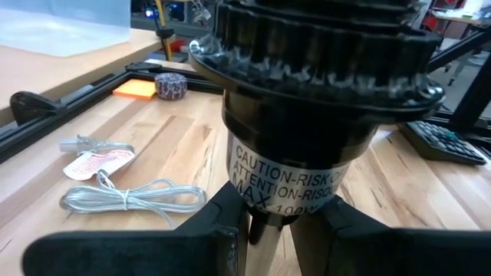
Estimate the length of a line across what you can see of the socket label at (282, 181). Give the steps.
True span ≈ 3.1 cm
Opposite edges: (228, 168), (333, 194)
Span in the image = sqrt((333 - 228)^2 + (194 - 168)^2) = 108 px
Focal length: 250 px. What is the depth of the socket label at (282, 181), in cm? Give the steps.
Depth = focal length * true span / span in the image = 250 * 3.1 / 108 = 7.2 cm
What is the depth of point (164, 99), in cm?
40.7
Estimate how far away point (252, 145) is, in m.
0.064
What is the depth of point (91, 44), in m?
0.487
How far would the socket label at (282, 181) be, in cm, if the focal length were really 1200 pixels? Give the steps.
Depth = focal length * true span / span in the image = 1200 * 3.1 / 108 = 34.4 cm
